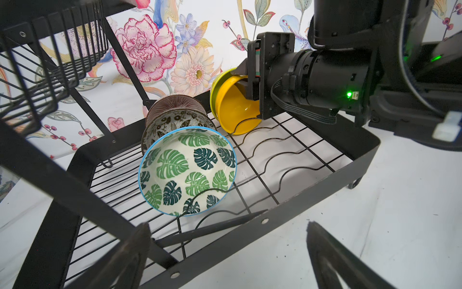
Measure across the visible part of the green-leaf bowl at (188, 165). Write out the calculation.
Real size ≈ 12.3 cm
Opposite edges: (141, 193), (233, 149)
Size in pixels = sqrt((233 - 141)^2 + (193 - 149)^2) = 102 px
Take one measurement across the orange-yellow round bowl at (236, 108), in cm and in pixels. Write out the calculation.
Real size ≈ 10.3 cm
Opposite edges: (233, 75), (241, 134)
Size in pixels = sqrt((241 - 233)^2 + (134 - 75)^2) = 60 px
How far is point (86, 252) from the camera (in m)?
0.23
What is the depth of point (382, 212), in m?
0.20
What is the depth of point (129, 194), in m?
0.29
